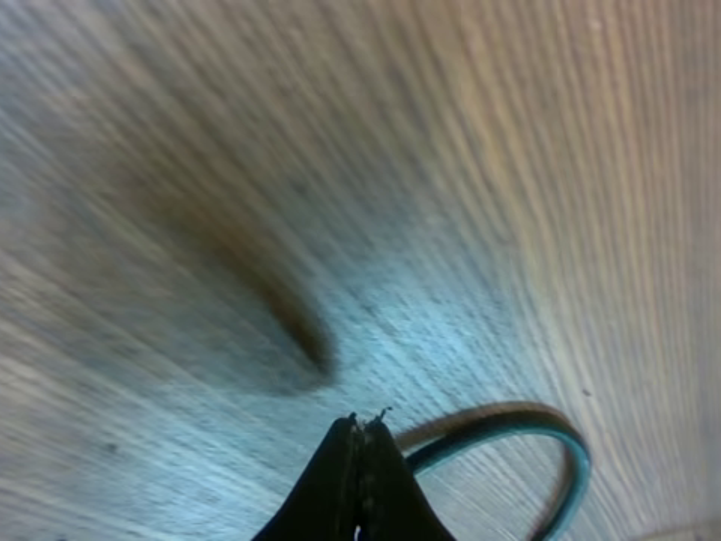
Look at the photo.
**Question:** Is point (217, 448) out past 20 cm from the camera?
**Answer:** no

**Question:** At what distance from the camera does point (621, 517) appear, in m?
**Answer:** 0.209 m

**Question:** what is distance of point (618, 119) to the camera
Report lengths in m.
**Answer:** 0.093 m

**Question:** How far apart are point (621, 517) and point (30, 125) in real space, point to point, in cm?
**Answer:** 24.9 cm

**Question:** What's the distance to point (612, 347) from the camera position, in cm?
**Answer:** 13.5 cm

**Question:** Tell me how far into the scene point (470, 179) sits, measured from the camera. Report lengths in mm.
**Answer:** 89 mm

